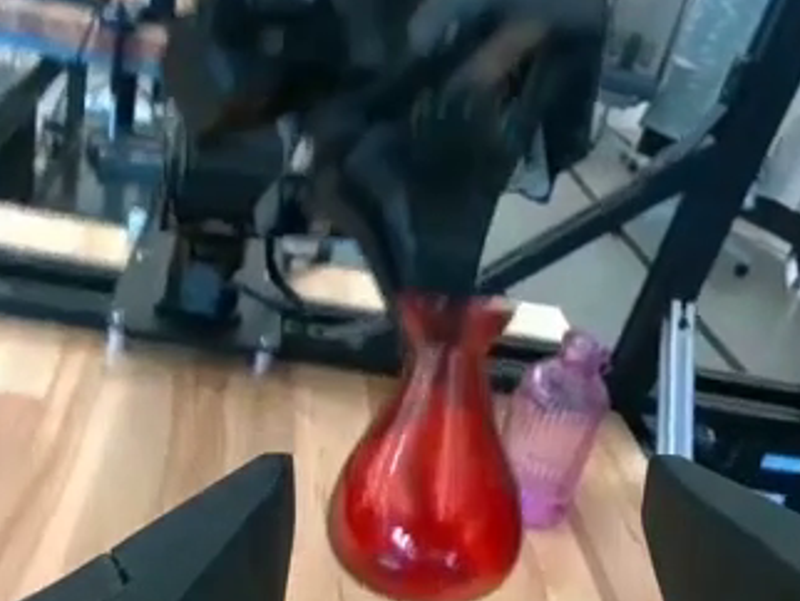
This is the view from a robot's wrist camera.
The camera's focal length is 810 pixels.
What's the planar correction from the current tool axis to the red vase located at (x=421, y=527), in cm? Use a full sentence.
The horizontal and vertical correction to target the red vase is 0.6 cm left and 8.7 cm down.
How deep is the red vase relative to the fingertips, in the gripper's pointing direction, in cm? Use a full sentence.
Along where the gripper points, the separation between its tips and the red vase is 12.9 cm.
